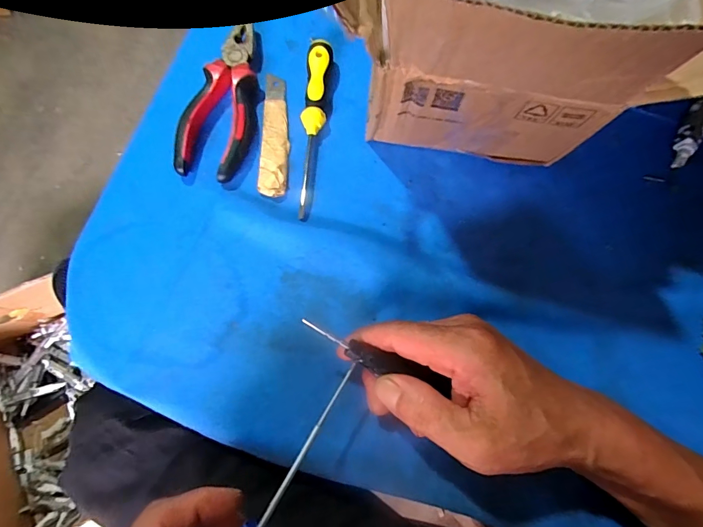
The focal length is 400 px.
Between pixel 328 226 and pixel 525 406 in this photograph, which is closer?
pixel 525 406

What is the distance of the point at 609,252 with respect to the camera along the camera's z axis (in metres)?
0.320

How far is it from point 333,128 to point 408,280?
14.7 cm

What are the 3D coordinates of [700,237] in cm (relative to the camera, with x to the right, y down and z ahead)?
(27.2, -2.0, 32.1)

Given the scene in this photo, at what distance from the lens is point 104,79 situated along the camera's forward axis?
1089 mm

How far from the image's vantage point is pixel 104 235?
30.7cm

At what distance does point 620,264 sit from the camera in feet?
1.043

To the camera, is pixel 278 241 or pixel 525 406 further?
pixel 278 241

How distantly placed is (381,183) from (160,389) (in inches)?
8.96

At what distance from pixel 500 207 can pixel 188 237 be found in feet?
0.822

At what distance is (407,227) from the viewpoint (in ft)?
1.043

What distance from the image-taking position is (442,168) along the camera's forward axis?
0.335 metres

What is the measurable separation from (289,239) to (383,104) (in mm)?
119

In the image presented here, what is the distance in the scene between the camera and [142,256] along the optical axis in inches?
12.01

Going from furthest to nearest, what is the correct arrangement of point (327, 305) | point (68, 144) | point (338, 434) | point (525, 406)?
point (68, 144) → point (327, 305) → point (338, 434) → point (525, 406)

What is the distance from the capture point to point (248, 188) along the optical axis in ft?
1.052

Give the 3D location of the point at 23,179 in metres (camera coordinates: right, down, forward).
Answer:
(-0.826, -0.212, 0.979)

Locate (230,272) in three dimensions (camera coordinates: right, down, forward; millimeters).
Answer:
(-93, 7, 303)

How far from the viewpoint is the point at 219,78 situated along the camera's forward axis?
33.1 centimetres

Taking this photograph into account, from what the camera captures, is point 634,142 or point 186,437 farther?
point 634,142

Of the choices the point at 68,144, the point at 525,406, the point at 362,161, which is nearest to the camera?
the point at 525,406

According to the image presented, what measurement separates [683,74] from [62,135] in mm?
1254

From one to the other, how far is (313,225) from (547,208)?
191mm
